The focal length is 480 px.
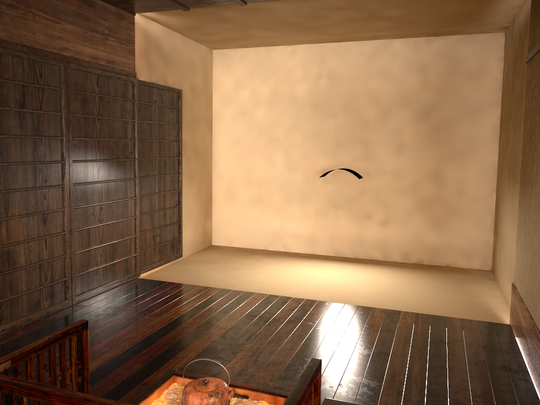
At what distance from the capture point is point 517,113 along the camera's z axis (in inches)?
167

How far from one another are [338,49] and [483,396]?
4.28 meters

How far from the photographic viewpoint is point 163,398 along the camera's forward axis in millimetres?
2090

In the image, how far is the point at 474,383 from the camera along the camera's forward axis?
279cm

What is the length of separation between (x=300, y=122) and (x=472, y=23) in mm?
2209

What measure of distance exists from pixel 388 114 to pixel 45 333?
4.22 meters

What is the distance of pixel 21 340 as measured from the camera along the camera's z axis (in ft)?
10.8

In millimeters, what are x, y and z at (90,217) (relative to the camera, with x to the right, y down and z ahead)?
(-1573, 131, 4185)

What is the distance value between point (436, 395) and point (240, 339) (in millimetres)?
1342

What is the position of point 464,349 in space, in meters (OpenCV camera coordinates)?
(1.31, 1.00, 3.25)

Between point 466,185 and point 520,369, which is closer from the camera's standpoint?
point 520,369

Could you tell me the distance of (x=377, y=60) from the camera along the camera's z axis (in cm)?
561

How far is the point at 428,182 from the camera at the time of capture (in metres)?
5.57

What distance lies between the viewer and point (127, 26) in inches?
176

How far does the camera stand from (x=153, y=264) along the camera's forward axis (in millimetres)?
5204

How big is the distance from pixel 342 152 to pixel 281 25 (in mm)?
1710

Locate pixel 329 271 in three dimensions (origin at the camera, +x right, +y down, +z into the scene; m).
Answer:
(0.67, 0.77, 5.36)

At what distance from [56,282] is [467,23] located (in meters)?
4.59

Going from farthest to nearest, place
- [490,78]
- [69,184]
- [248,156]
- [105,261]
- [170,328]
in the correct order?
[248,156]
[490,78]
[105,261]
[69,184]
[170,328]

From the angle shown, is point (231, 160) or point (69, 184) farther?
point (231, 160)

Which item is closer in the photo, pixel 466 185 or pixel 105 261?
pixel 105 261

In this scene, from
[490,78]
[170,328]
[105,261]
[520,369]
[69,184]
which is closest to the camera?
[520,369]

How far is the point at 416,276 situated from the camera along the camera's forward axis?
5.17m
